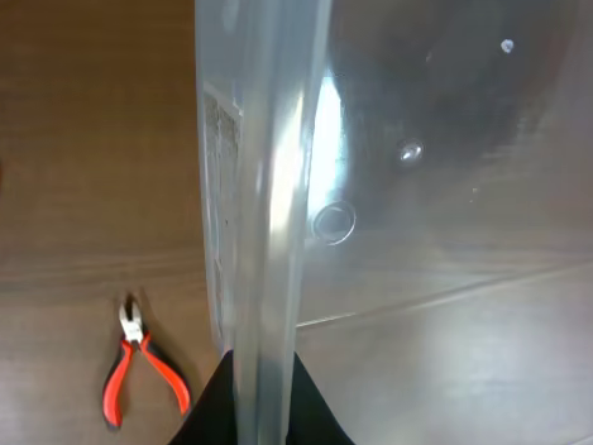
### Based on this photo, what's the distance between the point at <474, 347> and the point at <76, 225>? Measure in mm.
About 345 millimetres.

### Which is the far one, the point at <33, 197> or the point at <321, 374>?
The point at <321, 374>.

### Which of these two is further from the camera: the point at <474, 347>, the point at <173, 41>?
The point at <474, 347>.

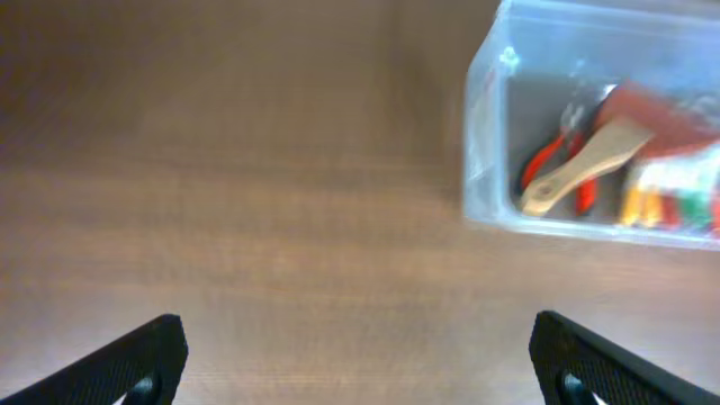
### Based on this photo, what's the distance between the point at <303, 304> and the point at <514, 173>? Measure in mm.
About 233 millimetres.

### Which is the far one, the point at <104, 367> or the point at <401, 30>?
The point at <401, 30>.

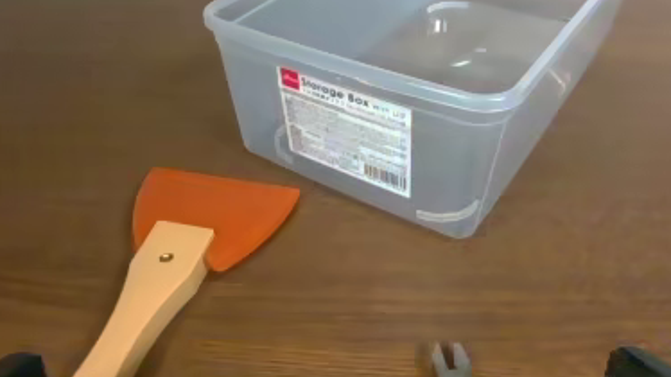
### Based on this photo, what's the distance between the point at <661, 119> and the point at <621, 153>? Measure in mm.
About 55 millimetres.

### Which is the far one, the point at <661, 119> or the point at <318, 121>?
The point at <661, 119>.

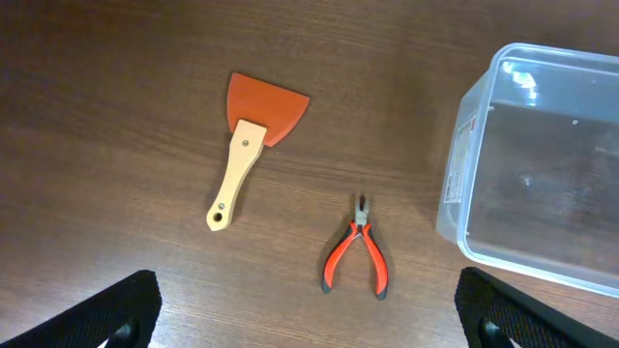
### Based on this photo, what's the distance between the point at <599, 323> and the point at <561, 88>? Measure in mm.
About 247 millimetres.

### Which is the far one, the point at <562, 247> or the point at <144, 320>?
The point at <562, 247>.

